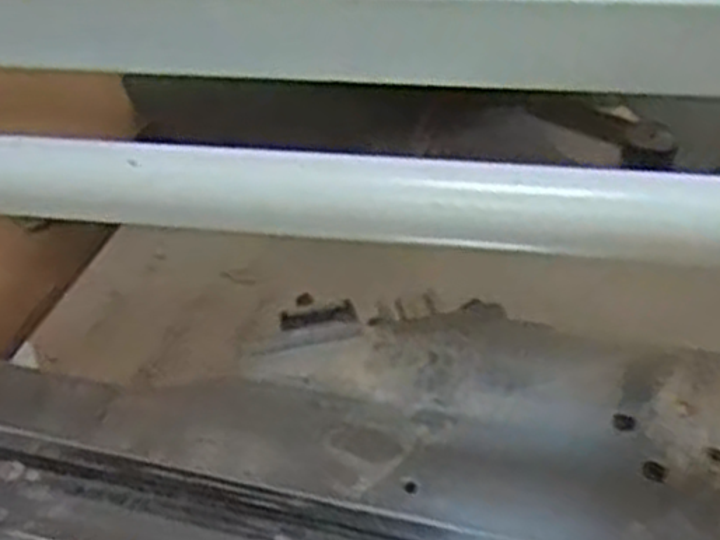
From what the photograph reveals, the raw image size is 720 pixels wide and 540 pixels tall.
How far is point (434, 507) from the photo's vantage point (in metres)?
0.587

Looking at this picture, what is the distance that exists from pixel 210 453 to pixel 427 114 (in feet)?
1.291

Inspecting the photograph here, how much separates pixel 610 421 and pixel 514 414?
52 mm

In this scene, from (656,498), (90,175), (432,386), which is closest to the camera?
(90,175)

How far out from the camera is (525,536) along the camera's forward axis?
0.570 metres

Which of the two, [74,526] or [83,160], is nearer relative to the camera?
[83,160]

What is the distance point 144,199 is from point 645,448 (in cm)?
30.0

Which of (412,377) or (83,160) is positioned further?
(412,377)

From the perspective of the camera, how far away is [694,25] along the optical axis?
502 millimetres

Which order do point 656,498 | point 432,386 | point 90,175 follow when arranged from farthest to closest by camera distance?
point 432,386 → point 656,498 → point 90,175

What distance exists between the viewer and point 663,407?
2.046 ft

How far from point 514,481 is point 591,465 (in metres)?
0.042

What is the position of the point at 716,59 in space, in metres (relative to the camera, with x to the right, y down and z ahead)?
(0.165, -0.098, 0.506)

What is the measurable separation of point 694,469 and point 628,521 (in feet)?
0.165

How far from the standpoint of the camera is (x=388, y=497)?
1.933 feet

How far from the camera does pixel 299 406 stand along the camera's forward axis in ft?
2.080

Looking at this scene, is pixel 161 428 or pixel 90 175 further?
pixel 161 428

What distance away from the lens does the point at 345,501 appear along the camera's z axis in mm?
589

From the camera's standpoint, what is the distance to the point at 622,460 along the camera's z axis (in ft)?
1.950

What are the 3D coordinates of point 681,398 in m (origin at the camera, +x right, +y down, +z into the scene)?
(0.182, 0.072, 0.630)

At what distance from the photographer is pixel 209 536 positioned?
0.601m

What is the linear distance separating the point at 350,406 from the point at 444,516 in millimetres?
88

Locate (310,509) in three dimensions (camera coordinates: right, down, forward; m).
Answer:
(-0.027, 0.128, 0.595)
